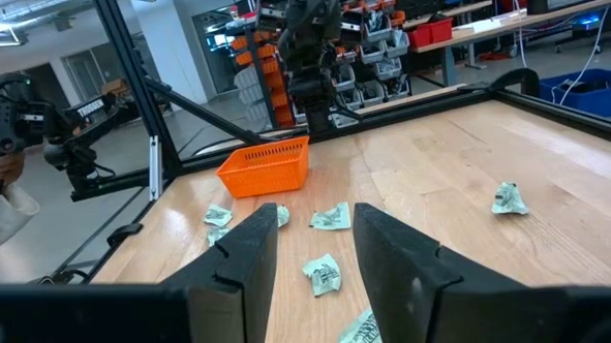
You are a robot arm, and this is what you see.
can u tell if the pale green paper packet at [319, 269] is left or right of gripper right
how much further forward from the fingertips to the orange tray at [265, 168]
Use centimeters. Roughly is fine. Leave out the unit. 40
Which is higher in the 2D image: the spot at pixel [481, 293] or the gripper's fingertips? the gripper's fingertips
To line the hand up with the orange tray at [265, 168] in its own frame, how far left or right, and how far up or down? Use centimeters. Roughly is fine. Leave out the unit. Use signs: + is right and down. [-4, 15]
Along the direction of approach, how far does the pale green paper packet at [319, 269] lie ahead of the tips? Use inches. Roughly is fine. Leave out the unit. 8
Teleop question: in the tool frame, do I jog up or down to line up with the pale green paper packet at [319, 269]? down
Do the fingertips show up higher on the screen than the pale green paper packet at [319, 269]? yes
